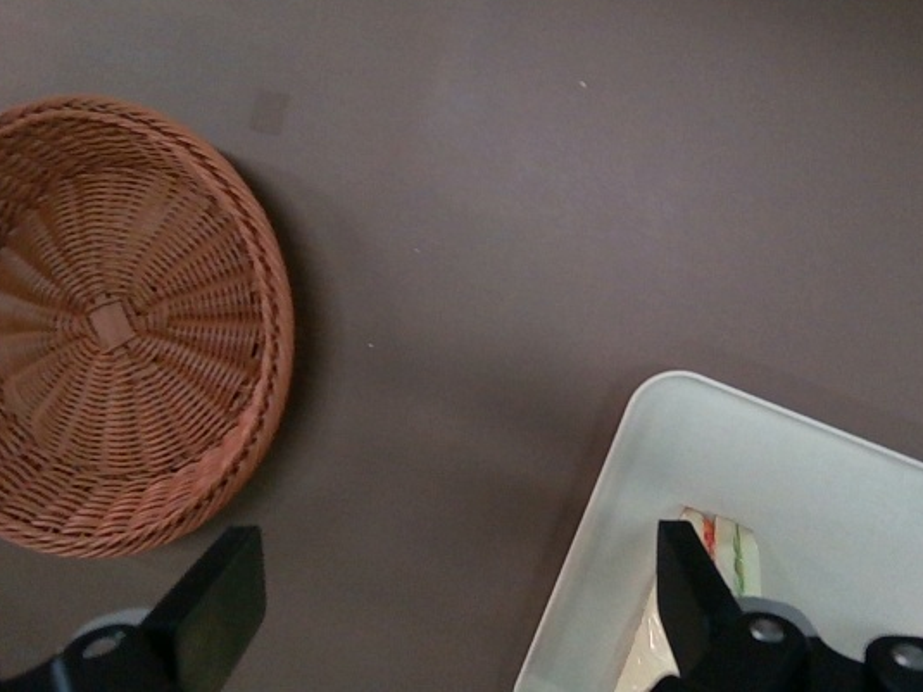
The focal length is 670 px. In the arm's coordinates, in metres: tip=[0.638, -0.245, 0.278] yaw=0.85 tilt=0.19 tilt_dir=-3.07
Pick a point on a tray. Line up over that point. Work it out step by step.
Tray: at (846, 485)
Going straight down, the gripper lands at: (542, 352)
Offset right in the image ≈ 0.189 m
Offset up in the image ≈ -0.083 m
Image right, in the arm's axes = (cos(yaw), sin(yaw)) = (cos(0.85), sin(0.85)) = (0.660, 0.751)
Image up, in the arm's axes = (-sin(yaw), cos(yaw)) = (-0.751, 0.660)
Move = offset right · image right + offset up · image up = 0.189 · (0.660, 0.751) + (-0.083) · (-0.751, 0.660) = (0.187, 0.087) m
Goal = tip + move = (0.638, -0.245) + (0.187, 0.087) = (0.825, -0.158) m
Length of the move = √(0.187² + 0.087²) = 0.206 m
Lined up already (within 0.02 m)? 0.206 ≥ 0.02, so no
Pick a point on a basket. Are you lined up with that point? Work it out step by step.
Basket: at (114, 321)
Going straight down, the gripper lands at: (542, 352)
Offset right in the image ≈ -0.296 m
Offset up in the image ≈ 0.022 m
Image right, in the arm's axes = (cos(yaw), sin(yaw)) = (cos(0.85), sin(0.85)) = (0.660, 0.751)
Image up, in the arm's axes = (-sin(yaw), cos(yaw)) = (-0.751, 0.660)
Move = offset right · image right + offset up · image up = -0.296 · (0.660, 0.751) + 0.022 · (-0.751, 0.660) = (-0.212, -0.208) m
Goal = tip + move = (0.638, -0.245) + (-0.212, -0.208) = (0.426, -0.453) m
Length of the move = √((-0.212)² + (-0.208)²) = 0.297 m
Lined up (within 0.02 m)? 0.297 ≥ 0.02, so no
